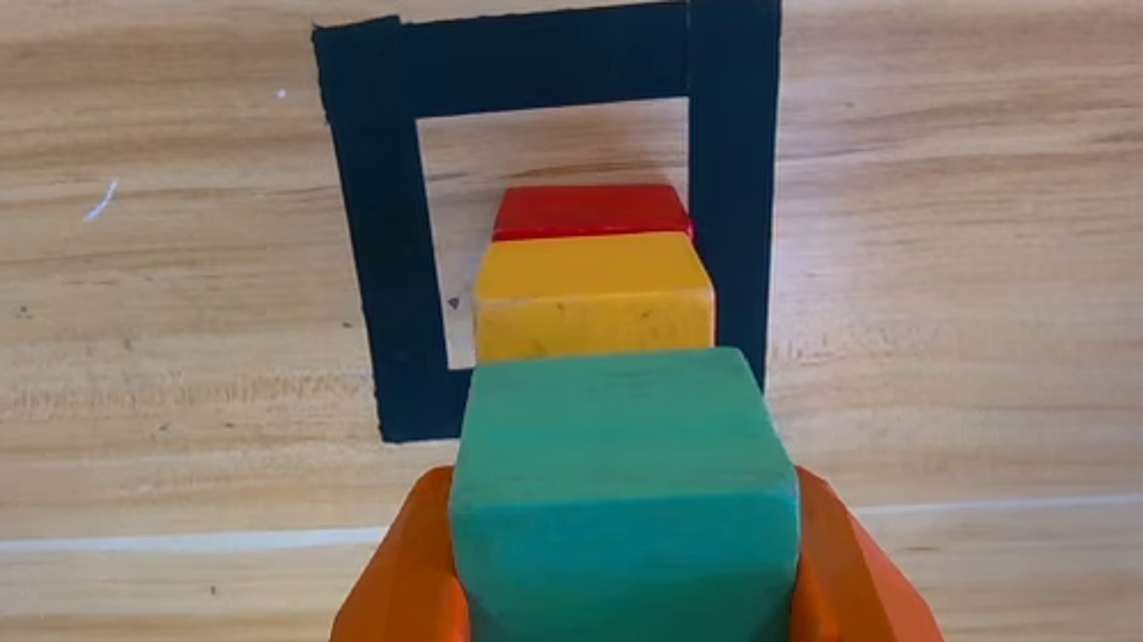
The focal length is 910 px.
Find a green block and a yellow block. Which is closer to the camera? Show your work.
Green block: at (625, 521), depth ≈ 11.3 cm
Yellow block: at (604, 292), depth ≈ 14.5 cm
Depths: 11.3 < 14.5
Answer: green block
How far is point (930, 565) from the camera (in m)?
0.259
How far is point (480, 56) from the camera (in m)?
0.200
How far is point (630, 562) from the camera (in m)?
0.116
